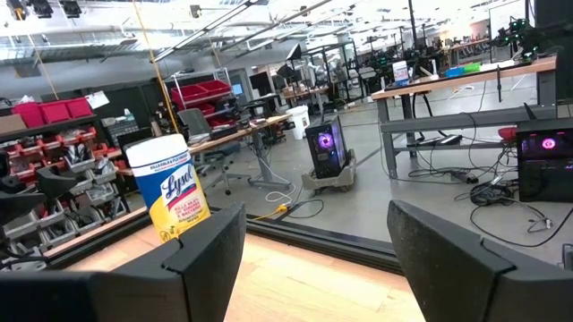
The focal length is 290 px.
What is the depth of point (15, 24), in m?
3.459
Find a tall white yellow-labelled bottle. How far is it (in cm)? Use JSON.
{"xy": [158, 156], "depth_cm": 50.5}
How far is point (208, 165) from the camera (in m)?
3.569
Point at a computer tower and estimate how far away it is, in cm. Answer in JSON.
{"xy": [325, 137], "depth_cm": 250.7}
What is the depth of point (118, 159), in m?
2.229
